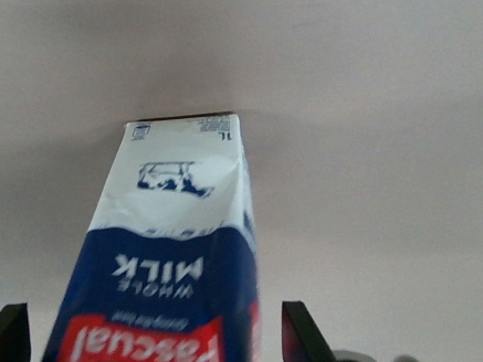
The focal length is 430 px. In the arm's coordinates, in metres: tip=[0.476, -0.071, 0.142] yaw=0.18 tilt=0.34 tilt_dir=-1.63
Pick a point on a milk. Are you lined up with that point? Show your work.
Milk: at (172, 264)
Where the gripper would land: (183, 149)
Offset right in the picture ≈ 0.006 m, ignoring height (the point only appears left of the landing spot because of the viewpoint)
Offset up in the picture ≈ 0.014 m, ignoring height (the point only appears below the landing spot because of the viewpoint)
Picture right, in the arm's axes = (cos(yaw), sin(yaw)) = (cos(0.18), sin(0.18)) = (0.984, 0.179)
Picture up, in the arm's axes = (-sin(yaw), cos(yaw)) = (-0.179, 0.984)
Move = offset right × picture right + offset up × picture up = 0.006 × (0.984, 0.179) + 0.014 × (-0.179, 0.984) = (0.003, 0.015) m
New position = tip + move = (0.476, -0.071) + (0.003, 0.015) = (0.479, -0.056) m
Length of the move = √(0.003² + 0.015²) = 0.015 m
Lined up (within 0.02 m)? 0.015 < 0.02, so yes
